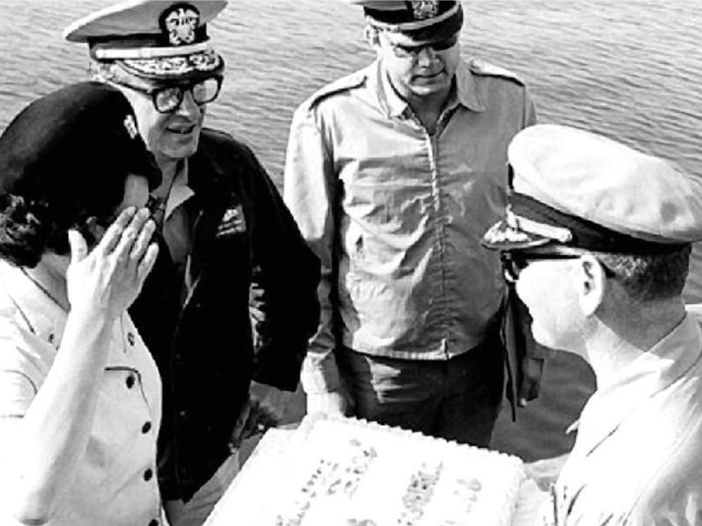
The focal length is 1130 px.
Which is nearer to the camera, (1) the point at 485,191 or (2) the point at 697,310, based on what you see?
(2) the point at 697,310

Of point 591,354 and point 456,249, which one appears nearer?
point 591,354

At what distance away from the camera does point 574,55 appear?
1273 centimetres

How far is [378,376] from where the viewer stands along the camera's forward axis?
4.43 meters

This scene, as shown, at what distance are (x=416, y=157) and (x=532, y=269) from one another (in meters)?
1.68

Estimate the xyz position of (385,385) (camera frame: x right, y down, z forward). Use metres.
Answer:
(0.13, 0.48, 4.44)

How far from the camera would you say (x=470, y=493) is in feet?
10.9

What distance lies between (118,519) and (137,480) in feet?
0.37

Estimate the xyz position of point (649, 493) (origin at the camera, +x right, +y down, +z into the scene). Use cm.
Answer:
(62, 48, 234)

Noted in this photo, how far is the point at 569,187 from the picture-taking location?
2.52m

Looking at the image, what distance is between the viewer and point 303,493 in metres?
3.30

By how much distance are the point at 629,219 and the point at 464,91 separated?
6.26 feet

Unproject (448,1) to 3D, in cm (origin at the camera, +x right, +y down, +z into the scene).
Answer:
(35, -95, 410)

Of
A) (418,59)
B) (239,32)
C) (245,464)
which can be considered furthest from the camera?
(239,32)

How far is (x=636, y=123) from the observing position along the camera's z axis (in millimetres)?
11275

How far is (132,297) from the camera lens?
2.64 meters

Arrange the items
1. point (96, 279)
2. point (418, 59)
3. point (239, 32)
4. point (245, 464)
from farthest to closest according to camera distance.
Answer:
point (239, 32), point (418, 59), point (245, 464), point (96, 279)

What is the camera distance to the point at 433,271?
426cm

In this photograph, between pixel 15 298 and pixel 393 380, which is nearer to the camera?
pixel 15 298

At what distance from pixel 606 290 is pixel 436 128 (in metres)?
1.87

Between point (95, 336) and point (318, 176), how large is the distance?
181cm

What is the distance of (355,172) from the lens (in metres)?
4.21

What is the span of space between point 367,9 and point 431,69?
1.24 ft
